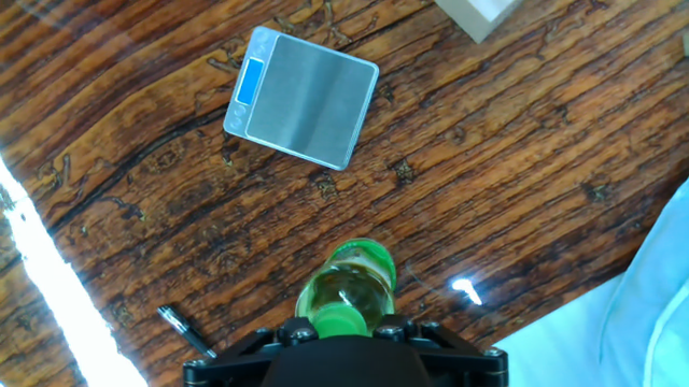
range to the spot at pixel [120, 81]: 19.2 inches
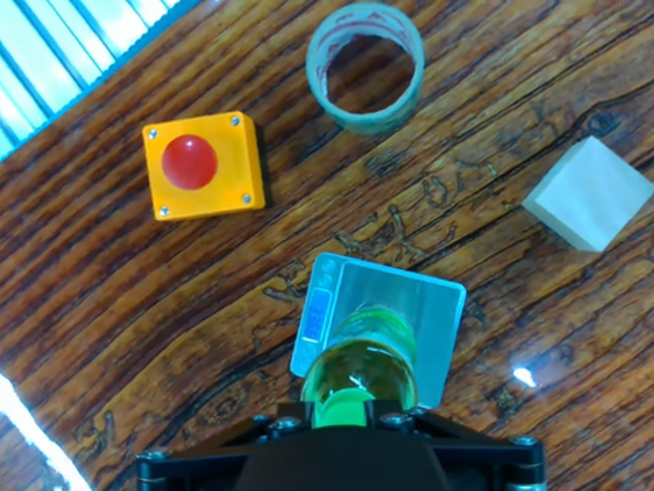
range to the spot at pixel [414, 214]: 20.0 inches
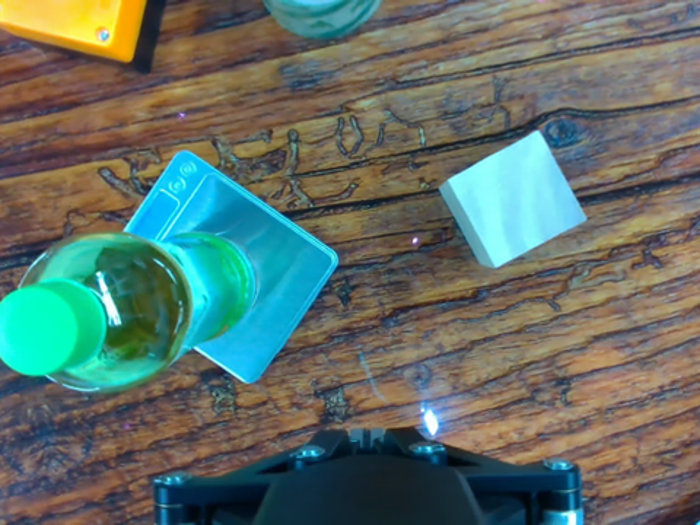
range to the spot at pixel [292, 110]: 17.3 inches
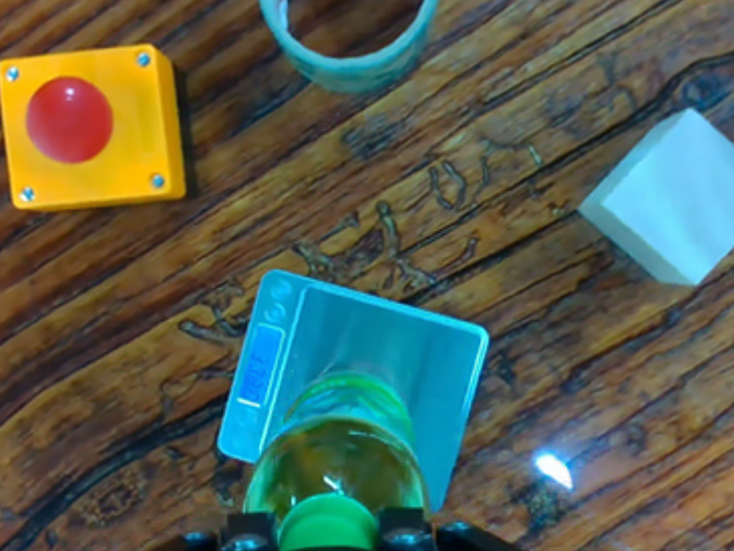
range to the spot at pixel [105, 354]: 19.6 inches
